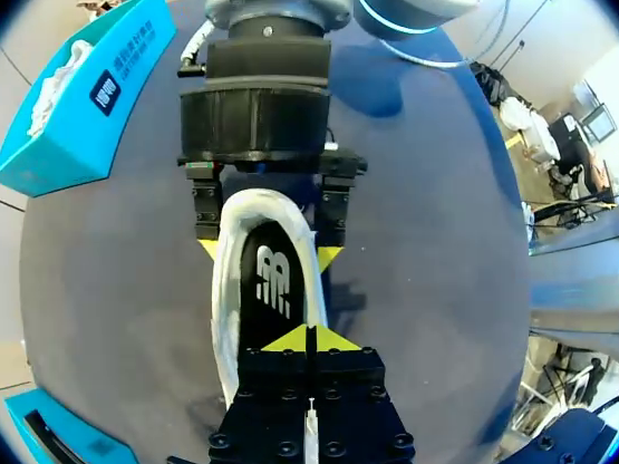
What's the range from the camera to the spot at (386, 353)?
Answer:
About 0.221 m
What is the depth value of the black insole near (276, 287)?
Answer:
About 0.188 m
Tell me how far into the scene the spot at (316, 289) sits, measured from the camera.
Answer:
About 0.137 m
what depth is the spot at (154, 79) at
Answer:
About 0.275 m
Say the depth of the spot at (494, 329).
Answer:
About 0.233 m
